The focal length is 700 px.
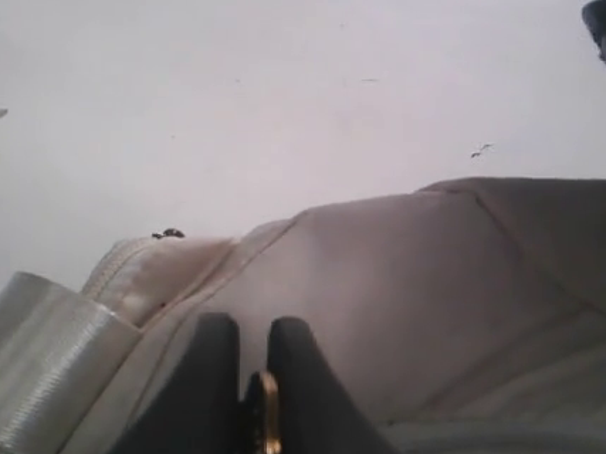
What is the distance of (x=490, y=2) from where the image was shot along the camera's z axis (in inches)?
16.24

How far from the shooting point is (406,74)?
1.259 ft

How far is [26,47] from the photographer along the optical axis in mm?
350

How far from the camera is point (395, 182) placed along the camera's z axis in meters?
0.36

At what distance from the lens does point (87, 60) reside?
0.35 meters

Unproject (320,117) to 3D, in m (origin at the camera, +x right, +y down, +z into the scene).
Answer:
(0.009, -0.058, 0.365)

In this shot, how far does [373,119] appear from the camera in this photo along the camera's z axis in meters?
0.37

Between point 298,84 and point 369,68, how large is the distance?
41 millimetres

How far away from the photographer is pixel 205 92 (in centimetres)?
35.8

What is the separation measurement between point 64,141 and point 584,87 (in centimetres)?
28.2

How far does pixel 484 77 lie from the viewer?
392 millimetres

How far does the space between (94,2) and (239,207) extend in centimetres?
14.1

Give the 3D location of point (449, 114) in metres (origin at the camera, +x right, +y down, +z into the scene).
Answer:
(0.078, -0.061, 0.379)

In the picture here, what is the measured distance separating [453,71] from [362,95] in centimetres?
5.5

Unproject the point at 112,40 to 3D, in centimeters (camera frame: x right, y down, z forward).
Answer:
(-10.0, -9.8, 36.0)

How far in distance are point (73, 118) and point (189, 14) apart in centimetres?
8.8

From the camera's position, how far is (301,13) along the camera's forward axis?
1.271 feet
